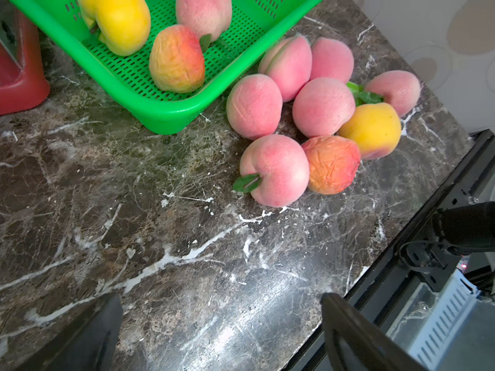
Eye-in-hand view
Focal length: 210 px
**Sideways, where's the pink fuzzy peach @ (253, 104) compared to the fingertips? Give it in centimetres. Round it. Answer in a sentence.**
The sideways correction needed to align the end effector with the pink fuzzy peach @ (253, 104) is 4 cm right.

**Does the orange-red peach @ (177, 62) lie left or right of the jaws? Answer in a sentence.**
To center on the orange-red peach @ (177, 62), the arm must translate left.

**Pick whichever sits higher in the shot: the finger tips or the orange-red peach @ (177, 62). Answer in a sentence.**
In the shot, the orange-red peach @ (177, 62) appears higher than the finger tips.

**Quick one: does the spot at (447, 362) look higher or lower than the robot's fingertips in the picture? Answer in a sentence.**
In the picture, the spot at (447, 362) appears lower than the robot's fingertips.

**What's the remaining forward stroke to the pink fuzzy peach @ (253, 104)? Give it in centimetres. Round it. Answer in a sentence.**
The approach-axis offset between the TCP and the pink fuzzy peach @ (253, 104) is 20 cm.

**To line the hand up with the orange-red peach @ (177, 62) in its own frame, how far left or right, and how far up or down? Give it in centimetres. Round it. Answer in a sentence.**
Aligning the claw with the orange-red peach @ (177, 62) in the tool frame takes 5 cm left and 10 cm up.

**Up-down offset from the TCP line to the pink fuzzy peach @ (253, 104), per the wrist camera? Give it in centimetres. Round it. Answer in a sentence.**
Aligning the fingers with the pink fuzzy peach @ (253, 104), as seen in the wrist camera, takes a vertical move of 5 cm up.

